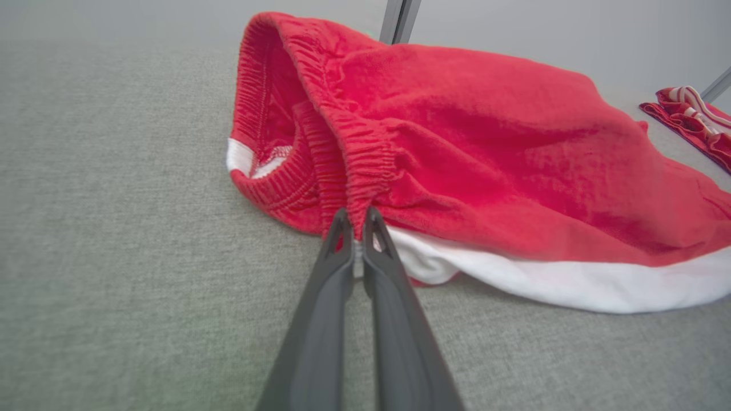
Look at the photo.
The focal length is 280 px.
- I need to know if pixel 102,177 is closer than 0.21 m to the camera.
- yes
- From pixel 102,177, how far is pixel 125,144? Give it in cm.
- 2.6 cm
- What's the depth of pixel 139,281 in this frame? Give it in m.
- 0.102 m
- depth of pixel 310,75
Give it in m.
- 0.116 m
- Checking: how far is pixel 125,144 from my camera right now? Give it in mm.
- 147 mm
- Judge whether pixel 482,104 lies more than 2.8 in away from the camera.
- yes
